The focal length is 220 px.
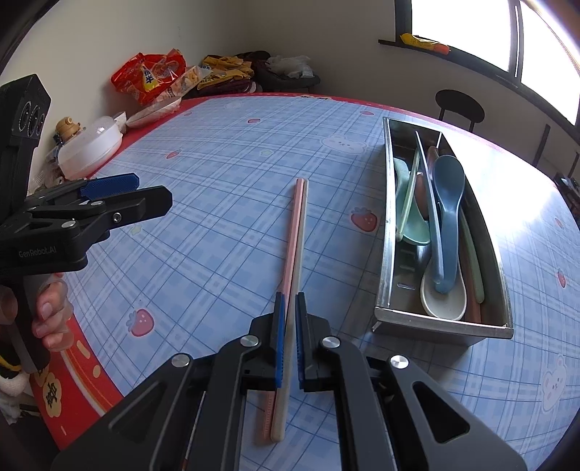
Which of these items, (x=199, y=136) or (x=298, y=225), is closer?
(x=298, y=225)

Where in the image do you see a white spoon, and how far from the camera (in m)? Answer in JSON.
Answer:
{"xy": [442, 299], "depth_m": 0.126}

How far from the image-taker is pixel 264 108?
427 millimetres

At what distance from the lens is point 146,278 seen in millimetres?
169

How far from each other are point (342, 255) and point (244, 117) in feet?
1.23

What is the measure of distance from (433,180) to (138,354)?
0.30 meters

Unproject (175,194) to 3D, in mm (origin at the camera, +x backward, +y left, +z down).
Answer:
(-244, 138, -56)

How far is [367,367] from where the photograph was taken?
0.205ft

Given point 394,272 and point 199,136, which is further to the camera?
point 199,136

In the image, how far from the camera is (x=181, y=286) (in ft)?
0.53

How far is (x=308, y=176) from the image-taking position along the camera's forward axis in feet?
0.78

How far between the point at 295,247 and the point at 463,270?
138 mm

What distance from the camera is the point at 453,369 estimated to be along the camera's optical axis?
0.326 ft

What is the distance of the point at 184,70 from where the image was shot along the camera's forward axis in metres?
0.58

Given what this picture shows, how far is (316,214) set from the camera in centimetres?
19.9

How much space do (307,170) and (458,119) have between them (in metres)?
1.10

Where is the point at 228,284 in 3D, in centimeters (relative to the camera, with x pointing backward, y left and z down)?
(-16.0, 4.5, 3.3)

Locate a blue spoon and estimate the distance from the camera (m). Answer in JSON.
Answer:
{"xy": [448, 203], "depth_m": 0.159}

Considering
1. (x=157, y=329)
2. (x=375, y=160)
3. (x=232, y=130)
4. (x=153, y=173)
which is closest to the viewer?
(x=157, y=329)

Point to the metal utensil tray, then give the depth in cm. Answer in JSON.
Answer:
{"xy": [390, 225], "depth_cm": 13.0}
